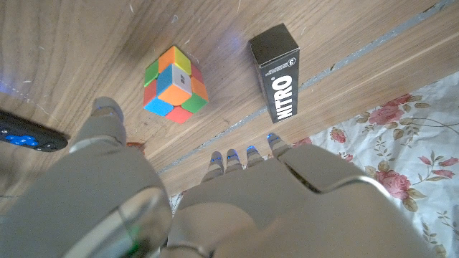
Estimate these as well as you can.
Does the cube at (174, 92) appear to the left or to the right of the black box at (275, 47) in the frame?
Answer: Left.
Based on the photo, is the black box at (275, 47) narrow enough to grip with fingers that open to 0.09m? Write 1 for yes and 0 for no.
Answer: 1
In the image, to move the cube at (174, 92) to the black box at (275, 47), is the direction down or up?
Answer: Up.
